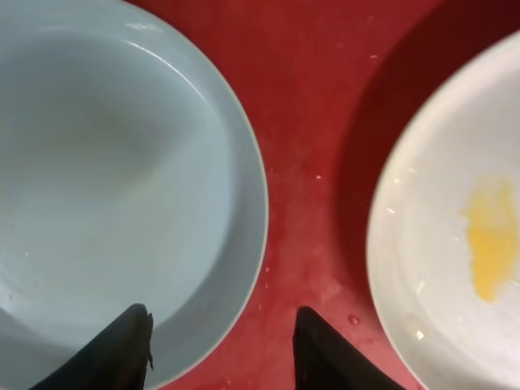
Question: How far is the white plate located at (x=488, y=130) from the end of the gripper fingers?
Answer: 5.7 in

